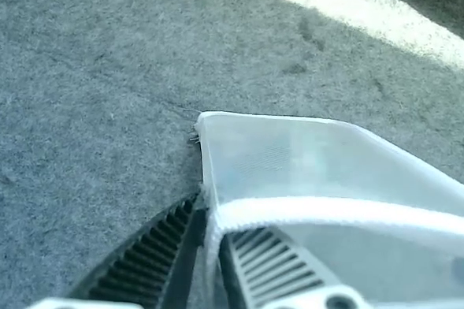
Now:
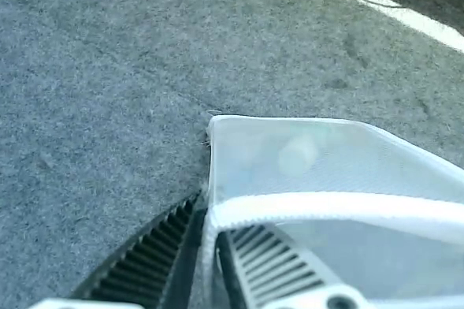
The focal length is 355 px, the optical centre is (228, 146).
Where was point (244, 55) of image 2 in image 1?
[200, 49]
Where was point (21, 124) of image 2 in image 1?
out of view
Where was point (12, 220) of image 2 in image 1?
out of view
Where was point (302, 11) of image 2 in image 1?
out of view
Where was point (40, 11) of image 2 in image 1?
out of view
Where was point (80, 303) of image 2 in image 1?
on the gripper
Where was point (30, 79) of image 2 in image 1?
out of view
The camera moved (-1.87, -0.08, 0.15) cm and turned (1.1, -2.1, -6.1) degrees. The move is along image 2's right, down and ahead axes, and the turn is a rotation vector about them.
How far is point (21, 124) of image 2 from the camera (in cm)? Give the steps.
Match in image 1: out of view, so can't triangulate
Estimated depth ~ 29.2 cm
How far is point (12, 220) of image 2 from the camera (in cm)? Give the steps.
Match in image 1: out of view, so can't triangulate
Estimated depth ~ 26.5 cm
